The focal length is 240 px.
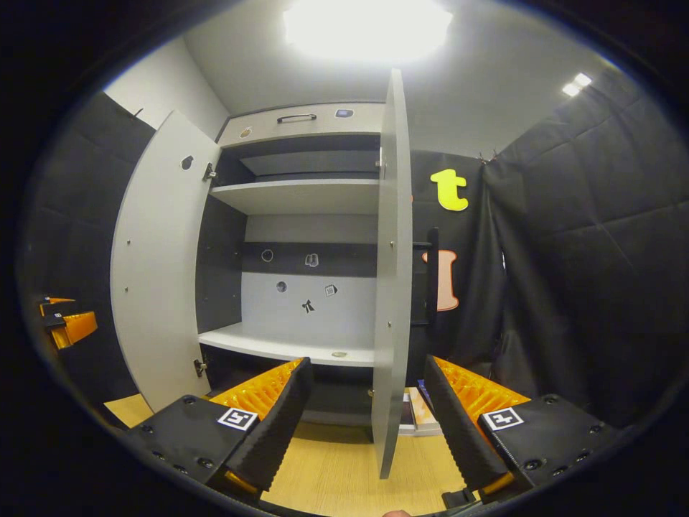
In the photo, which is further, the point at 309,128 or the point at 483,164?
the point at 483,164

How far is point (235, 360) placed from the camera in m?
0.570

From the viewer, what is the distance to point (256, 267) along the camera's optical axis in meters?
0.787

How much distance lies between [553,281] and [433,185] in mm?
767

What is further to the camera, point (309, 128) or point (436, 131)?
point (436, 131)

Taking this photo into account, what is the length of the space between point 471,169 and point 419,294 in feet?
2.734

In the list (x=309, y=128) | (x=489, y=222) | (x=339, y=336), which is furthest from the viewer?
(x=489, y=222)

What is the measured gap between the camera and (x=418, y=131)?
3.727 ft

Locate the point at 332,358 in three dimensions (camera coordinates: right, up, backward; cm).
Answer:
(-3.0, -24.2, -45.2)

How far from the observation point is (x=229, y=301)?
2.247 feet

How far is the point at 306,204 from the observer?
665 mm

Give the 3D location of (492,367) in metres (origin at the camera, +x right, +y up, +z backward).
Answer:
(0.722, -0.619, -0.856)

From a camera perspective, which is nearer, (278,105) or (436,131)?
(278,105)

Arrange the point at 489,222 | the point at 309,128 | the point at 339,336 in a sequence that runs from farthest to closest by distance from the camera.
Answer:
the point at 489,222 > the point at 339,336 > the point at 309,128

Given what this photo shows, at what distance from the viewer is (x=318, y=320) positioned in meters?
0.748

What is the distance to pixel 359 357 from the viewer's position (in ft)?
1.539

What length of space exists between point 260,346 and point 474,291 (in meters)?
0.938

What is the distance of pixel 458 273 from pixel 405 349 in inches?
35.77

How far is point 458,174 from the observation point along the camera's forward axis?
1.054 meters

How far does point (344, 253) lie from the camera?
0.765 m

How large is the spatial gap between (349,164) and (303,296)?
1.683ft

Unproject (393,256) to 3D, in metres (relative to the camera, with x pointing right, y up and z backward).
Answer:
(0.049, 0.002, -0.229)

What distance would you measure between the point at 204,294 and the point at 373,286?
51.8cm
